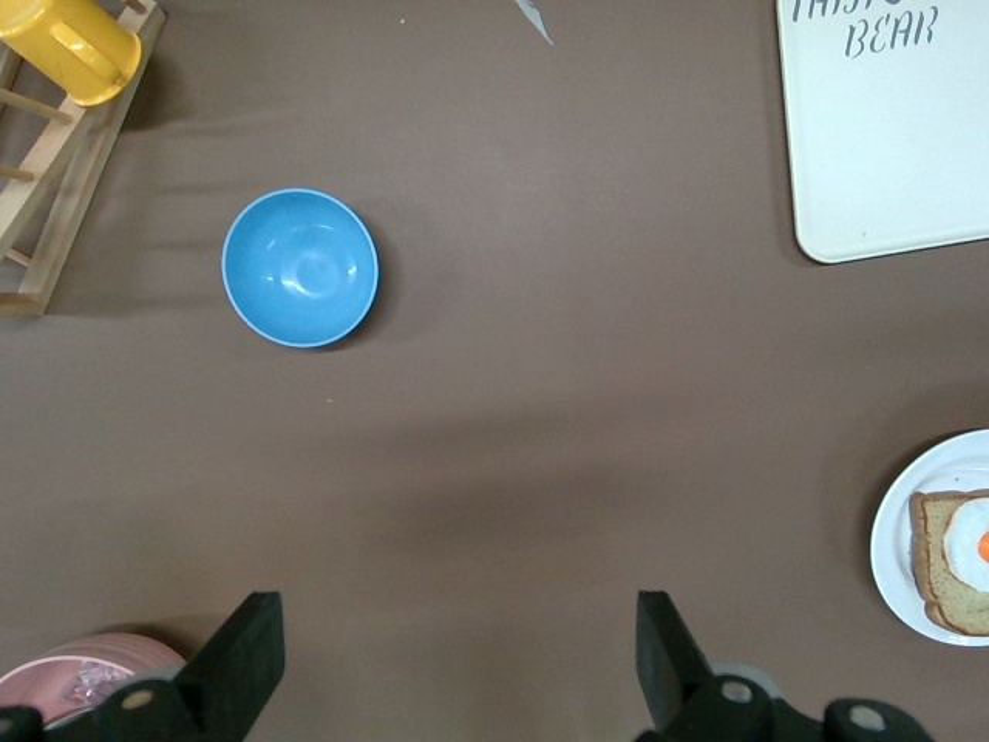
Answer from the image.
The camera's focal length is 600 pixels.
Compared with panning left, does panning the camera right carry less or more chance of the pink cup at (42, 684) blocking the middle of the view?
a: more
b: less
b
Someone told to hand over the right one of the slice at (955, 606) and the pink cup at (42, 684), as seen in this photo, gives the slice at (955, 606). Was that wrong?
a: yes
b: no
b
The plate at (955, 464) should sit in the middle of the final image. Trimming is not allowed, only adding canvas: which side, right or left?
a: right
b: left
a
